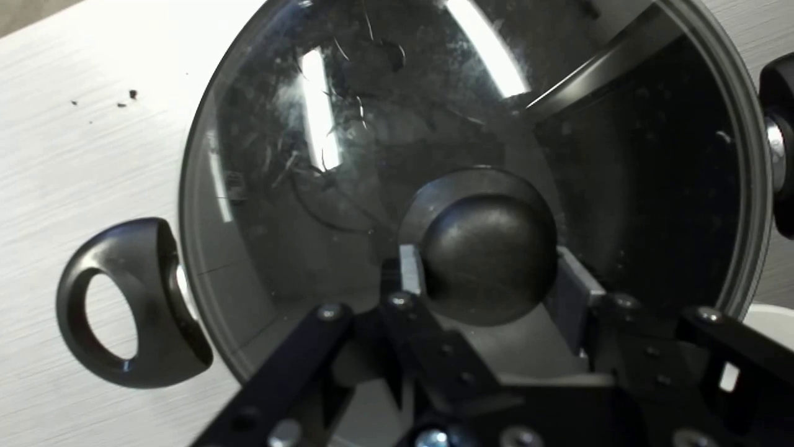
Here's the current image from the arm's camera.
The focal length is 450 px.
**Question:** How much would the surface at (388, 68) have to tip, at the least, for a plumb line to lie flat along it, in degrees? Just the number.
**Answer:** 84

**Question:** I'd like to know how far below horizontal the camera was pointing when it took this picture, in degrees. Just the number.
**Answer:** 80

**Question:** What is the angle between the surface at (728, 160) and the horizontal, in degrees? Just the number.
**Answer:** 19

